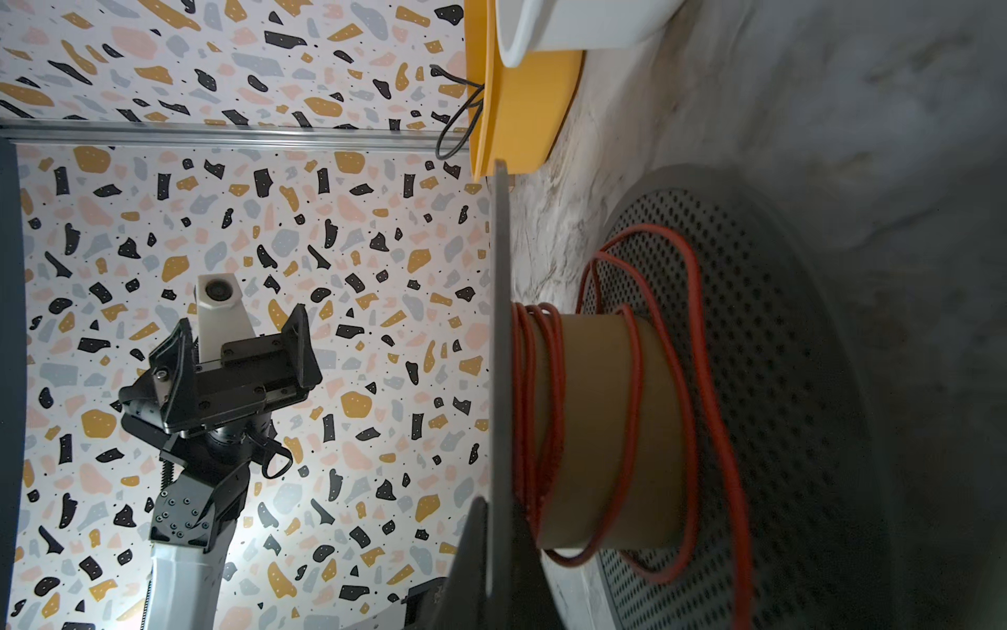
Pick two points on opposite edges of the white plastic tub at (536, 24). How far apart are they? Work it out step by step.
Physical span: about 6.9 cm
Edge pixels: (497, 33), (652, 33)
Apparent span = 652 - 497 = 155 px
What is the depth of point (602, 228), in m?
0.21
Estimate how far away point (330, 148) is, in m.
0.78
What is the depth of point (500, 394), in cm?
7.4
